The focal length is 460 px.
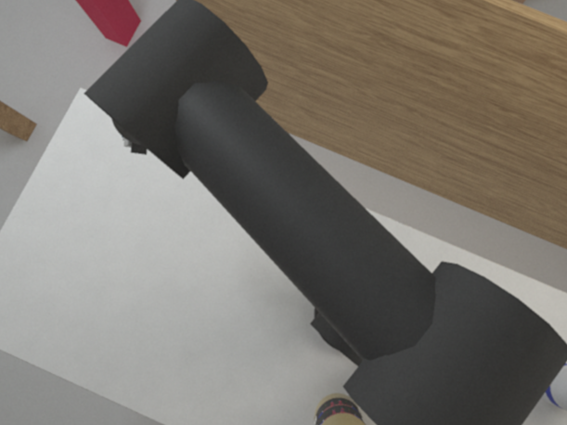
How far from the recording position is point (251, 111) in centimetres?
37.7

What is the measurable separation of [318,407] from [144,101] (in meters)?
0.670

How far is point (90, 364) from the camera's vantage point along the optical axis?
91.5cm

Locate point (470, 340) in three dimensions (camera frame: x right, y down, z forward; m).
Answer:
(0.118, 0.080, 0.282)

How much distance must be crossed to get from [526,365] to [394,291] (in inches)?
3.63

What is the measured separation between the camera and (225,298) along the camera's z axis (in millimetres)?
922

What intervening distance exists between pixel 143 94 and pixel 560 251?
1.844 m

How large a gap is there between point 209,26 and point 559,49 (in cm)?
69.4

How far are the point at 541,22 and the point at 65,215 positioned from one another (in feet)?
3.142

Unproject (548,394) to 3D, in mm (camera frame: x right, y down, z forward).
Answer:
(482, 332, 803)

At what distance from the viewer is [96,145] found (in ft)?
3.260

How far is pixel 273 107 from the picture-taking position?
5.542ft

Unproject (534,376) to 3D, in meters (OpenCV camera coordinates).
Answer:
(0.158, 0.104, 0.280)

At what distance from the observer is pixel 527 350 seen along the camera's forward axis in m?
0.276

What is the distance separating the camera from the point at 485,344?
278 mm

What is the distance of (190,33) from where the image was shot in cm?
38.2

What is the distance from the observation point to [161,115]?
1.241ft

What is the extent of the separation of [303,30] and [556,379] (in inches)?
35.86
